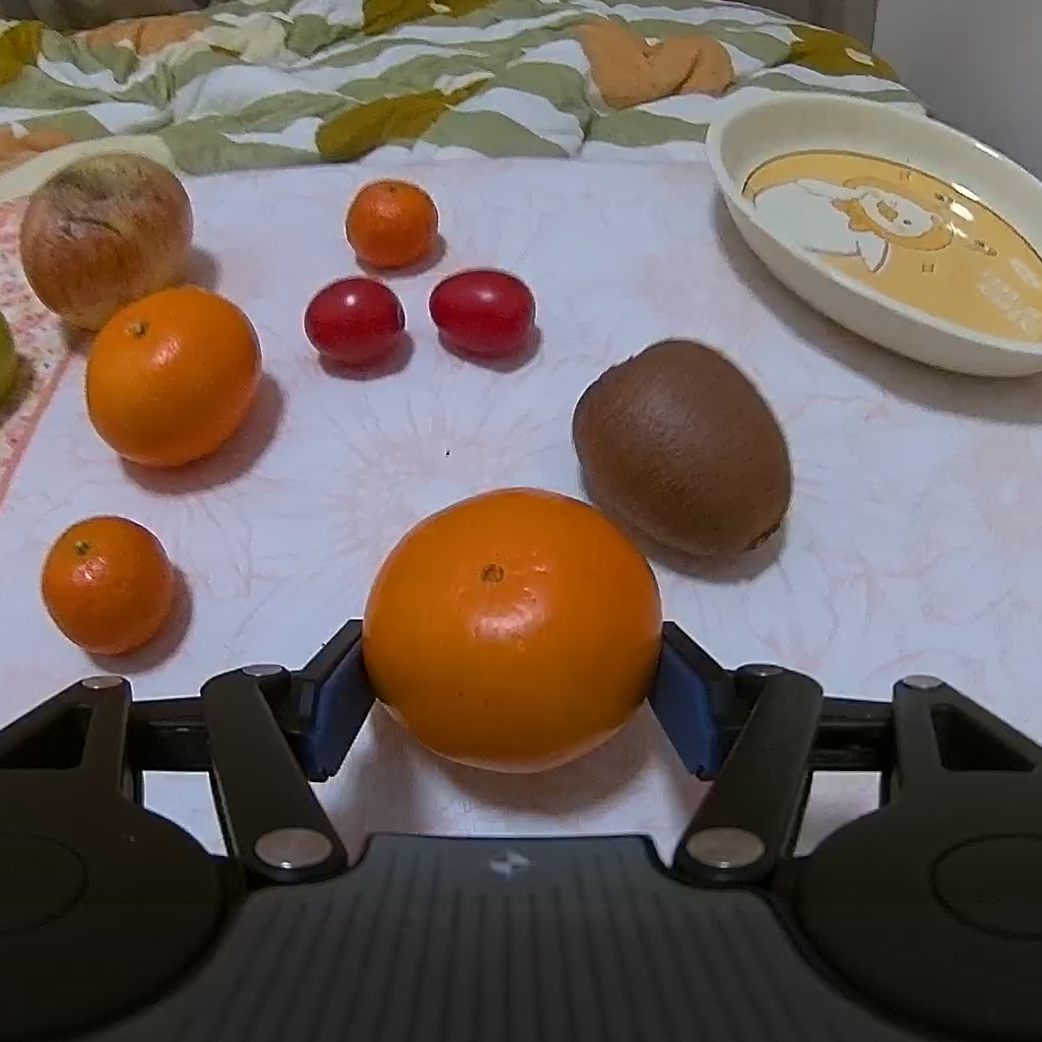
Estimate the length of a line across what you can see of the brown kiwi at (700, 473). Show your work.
Real span: about 6.3 cm
Edge pixels: (606, 371), (766, 543)
Span in the image = sqrt((766 - 606)^2 + (543 - 371)^2) = 235 px
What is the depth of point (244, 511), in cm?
21.0
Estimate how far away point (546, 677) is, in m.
0.113
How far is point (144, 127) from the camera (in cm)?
79.3
